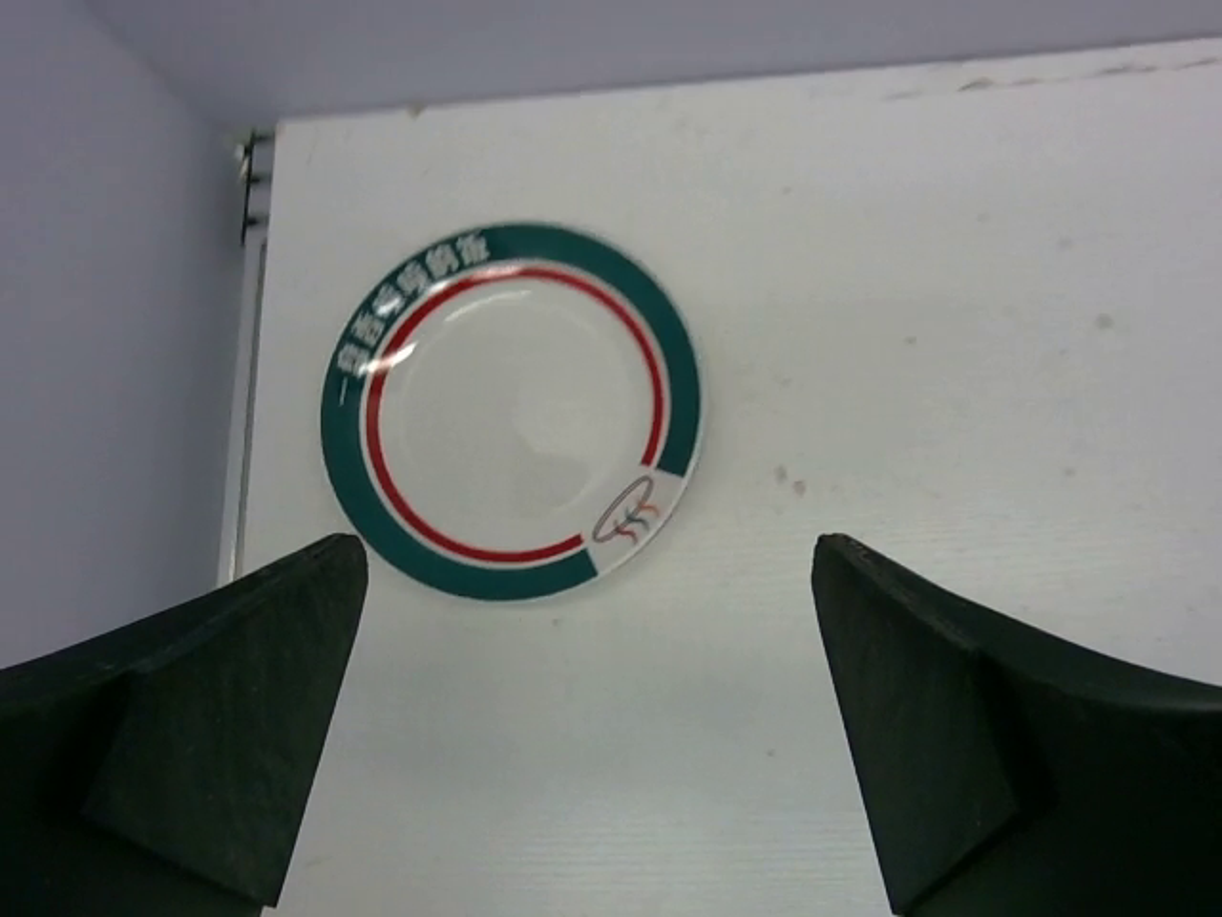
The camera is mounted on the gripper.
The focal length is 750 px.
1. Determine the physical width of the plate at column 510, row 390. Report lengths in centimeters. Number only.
19.9
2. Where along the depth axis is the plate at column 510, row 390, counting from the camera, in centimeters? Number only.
39.8
